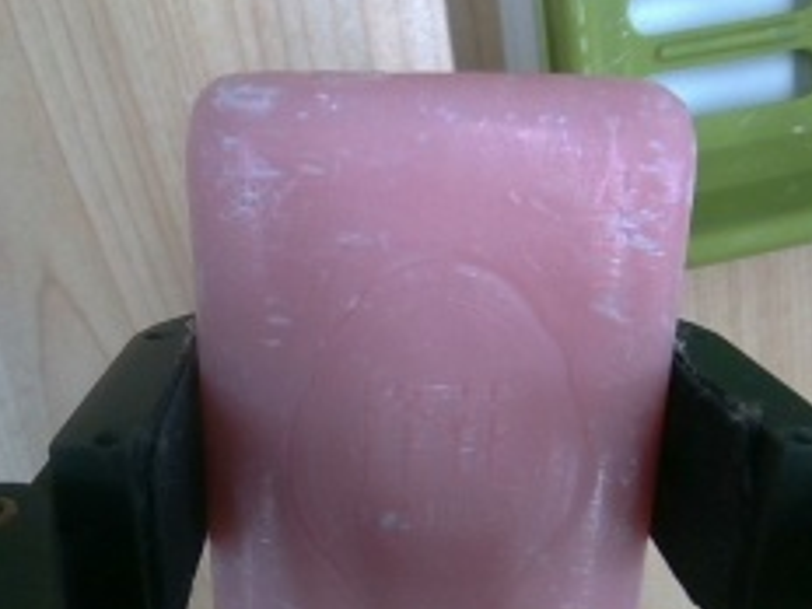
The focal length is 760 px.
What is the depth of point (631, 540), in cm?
7.3
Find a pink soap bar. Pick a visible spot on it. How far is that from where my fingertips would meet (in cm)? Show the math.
Where the fingertips would meet: pixel (436, 390), depth ~ 11.2 cm
Pink soap bar: pixel (442, 215), depth ~ 6.2 cm
Forward = object depth - fingertip depth = 6.2 - 11.2 = -5.0 cm
Right of the fingertips ~ -0.3 cm
Down from the fingertips ~ -1.7 cm
Total distance = sqrt(forward**2 + right**2 + down**2) = sqrt((-5.0)**2 + (-0.3)**2 + (-1.7)**2) = 5.3 cm
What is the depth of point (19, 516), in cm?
6.3
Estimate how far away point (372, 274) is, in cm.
6.4
